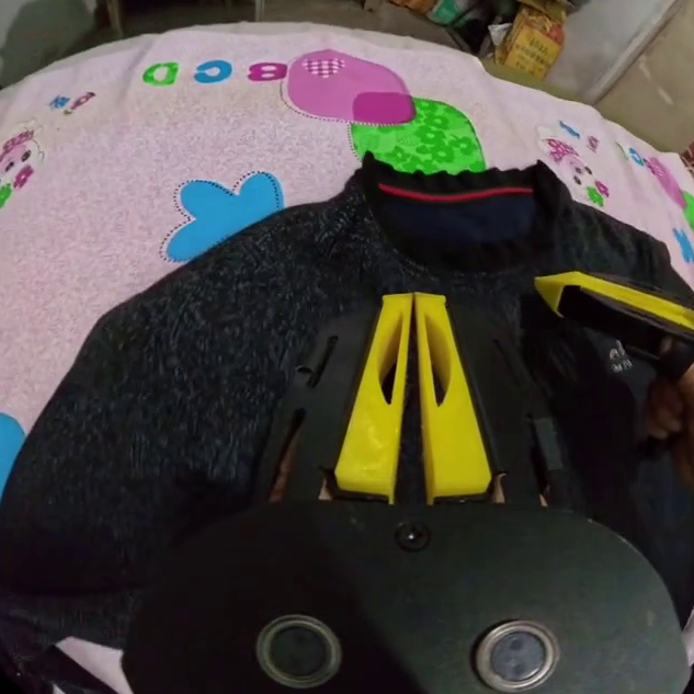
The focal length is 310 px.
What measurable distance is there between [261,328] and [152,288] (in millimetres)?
83

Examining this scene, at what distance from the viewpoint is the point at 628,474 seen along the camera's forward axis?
0.224 m

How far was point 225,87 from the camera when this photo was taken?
0.841 ft

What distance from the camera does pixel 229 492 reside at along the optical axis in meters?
0.184

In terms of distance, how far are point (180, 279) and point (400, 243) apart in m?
0.167

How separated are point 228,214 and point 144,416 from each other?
164mm

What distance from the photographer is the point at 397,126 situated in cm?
27.3

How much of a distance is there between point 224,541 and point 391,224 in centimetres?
23.4

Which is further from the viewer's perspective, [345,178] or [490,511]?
[345,178]

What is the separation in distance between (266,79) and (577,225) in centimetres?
39.9

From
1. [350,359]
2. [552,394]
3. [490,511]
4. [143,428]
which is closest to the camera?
[490,511]

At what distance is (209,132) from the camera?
0.245 meters

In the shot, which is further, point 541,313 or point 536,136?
point 536,136

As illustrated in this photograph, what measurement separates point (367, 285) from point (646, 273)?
388 millimetres

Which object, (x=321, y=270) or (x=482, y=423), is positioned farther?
(x=321, y=270)

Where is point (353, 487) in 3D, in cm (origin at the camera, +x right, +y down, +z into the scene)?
(0.1, 3.2, 6.8)

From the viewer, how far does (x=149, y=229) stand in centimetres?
22.3

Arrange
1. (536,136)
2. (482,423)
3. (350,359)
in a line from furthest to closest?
(536,136)
(350,359)
(482,423)

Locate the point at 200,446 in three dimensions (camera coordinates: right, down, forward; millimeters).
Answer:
(-95, 65, 186)

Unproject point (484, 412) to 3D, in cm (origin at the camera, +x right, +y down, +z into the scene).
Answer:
(3.5, 1.8, 7.5)

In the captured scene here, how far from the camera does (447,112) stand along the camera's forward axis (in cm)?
29.0

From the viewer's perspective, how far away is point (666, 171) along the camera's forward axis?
402mm

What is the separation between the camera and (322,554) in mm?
51
